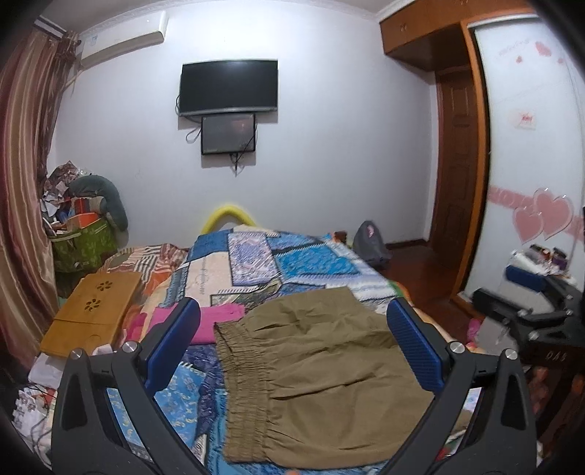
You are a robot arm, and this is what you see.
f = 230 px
Query: please estimate depth for the pants at (314, 369)
Answer in cm. Roughly is fine.
Result: 31
Query: I want to know how far the point at (187, 144) is from the camera. Answer in cm. Roughly is fine.
Result: 145
Query: What is the direct line distance between the point at (424, 162) and the point at (289, 209), in cm? Roughly is fine.
Result: 159
